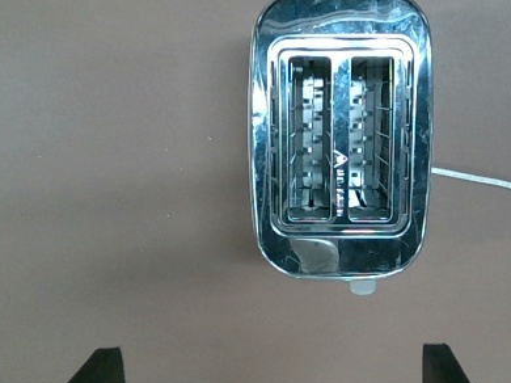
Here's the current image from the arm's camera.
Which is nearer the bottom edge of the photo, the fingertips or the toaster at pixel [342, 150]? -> the fingertips
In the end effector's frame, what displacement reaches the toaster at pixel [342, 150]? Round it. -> 2 inches right; 2 inches up; 11 inches forward
